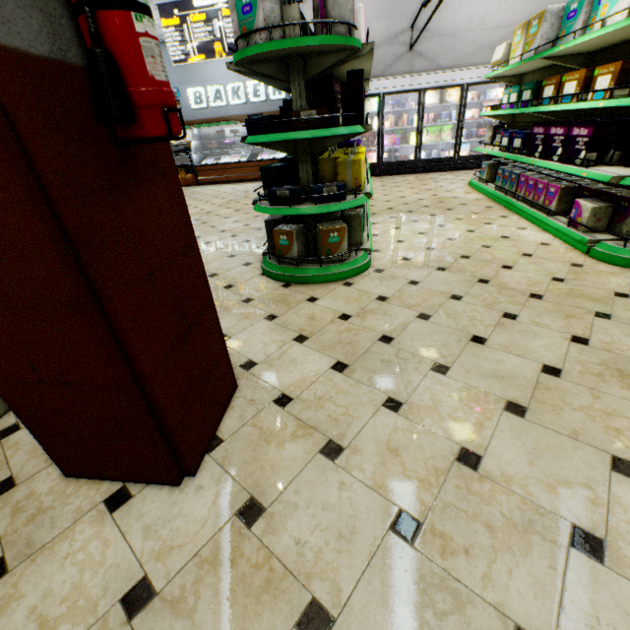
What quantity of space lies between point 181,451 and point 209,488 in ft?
0.71

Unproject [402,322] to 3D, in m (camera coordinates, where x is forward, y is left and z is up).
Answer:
(2.45, -0.68, -0.06)

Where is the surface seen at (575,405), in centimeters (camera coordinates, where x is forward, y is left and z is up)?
(164, -136, -47)

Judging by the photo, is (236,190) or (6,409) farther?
(236,190)

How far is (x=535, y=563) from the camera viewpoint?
108cm

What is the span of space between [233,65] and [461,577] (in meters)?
3.80

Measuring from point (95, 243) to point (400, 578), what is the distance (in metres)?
1.47

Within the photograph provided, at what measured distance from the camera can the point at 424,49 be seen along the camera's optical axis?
825 cm

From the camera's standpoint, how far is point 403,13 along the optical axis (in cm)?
795

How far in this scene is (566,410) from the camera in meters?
1.61

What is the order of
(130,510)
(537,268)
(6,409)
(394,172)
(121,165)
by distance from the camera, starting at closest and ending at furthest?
(121,165) < (130,510) < (6,409) < (537,268) < (394,172)

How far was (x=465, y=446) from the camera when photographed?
149 centimetres

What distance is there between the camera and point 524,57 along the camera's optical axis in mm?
4527

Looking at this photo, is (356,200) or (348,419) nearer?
(348,419)

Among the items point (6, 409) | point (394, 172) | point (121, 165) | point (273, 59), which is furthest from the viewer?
point (394, 172)

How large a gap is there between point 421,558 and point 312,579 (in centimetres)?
39

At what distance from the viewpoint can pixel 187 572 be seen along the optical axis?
1.15 m

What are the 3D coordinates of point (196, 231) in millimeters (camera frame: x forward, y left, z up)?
(5434, 2046, 1435)

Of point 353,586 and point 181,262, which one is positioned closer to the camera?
point 353,586

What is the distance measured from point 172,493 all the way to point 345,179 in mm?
3015

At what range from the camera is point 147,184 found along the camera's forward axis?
1162 mm

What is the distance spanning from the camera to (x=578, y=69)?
13.8 feet

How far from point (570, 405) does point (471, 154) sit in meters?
9.11
